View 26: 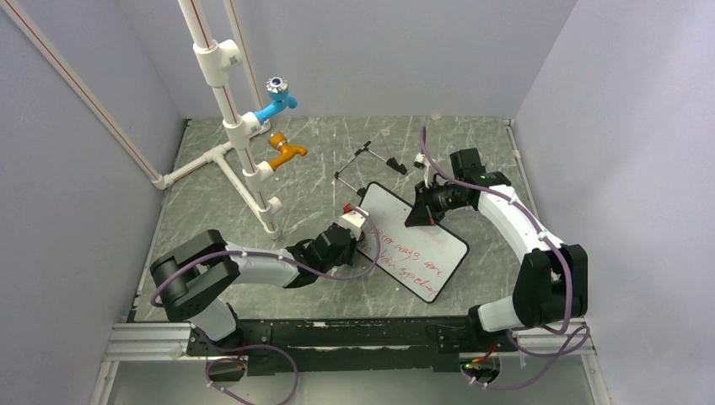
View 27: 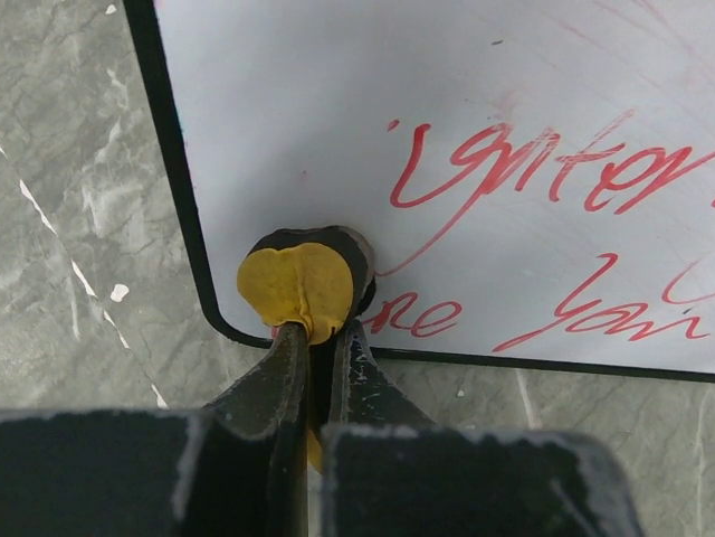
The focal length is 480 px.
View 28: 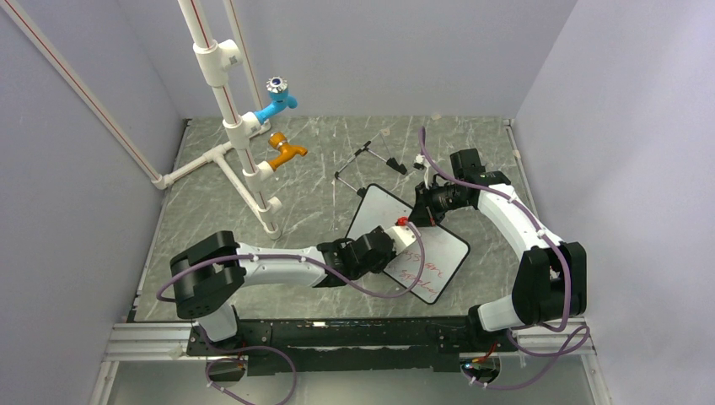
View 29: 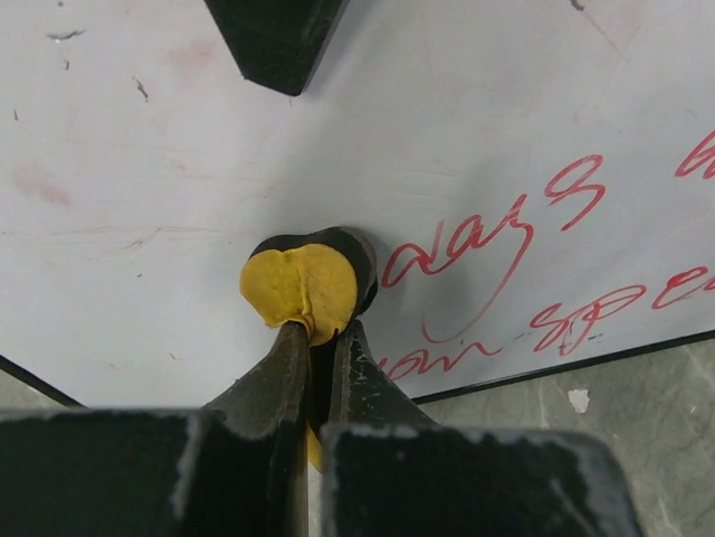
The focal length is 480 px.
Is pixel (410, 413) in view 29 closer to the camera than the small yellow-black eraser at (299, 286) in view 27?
yes
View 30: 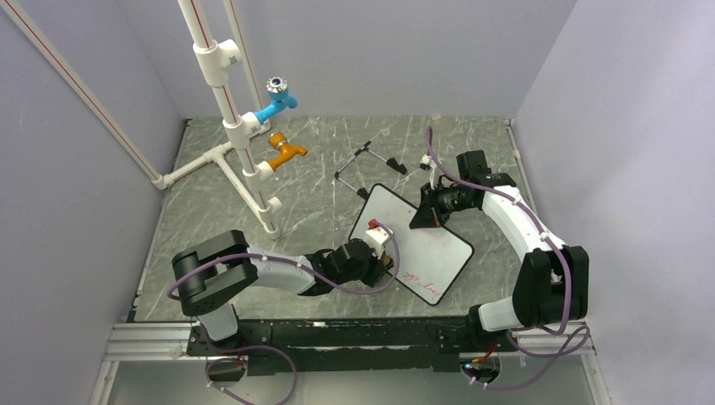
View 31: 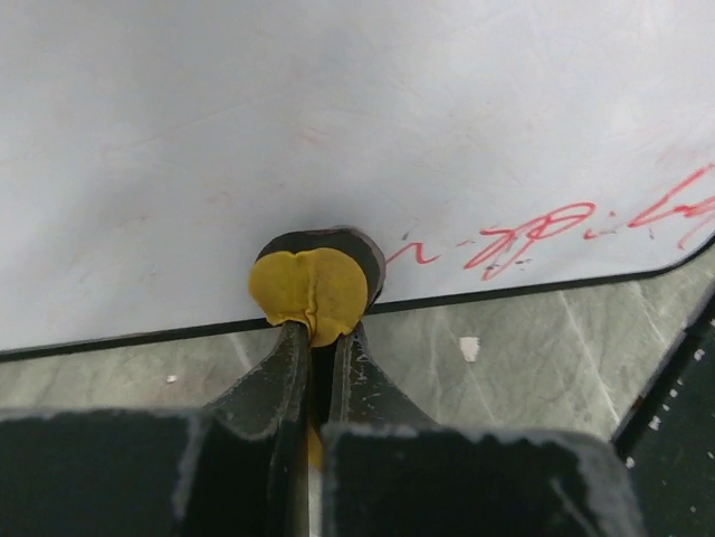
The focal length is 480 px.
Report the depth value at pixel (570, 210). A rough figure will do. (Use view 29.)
about 138 mm
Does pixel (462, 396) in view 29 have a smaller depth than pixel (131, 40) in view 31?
no
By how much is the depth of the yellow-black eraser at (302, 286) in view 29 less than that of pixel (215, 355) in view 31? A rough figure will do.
38 mm
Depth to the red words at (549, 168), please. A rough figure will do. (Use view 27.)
about 129 mm
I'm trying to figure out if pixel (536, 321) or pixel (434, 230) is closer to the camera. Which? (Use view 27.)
pixel (434, 230)
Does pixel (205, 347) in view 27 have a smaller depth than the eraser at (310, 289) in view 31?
no
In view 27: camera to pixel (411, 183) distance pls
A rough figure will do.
about 132 mm
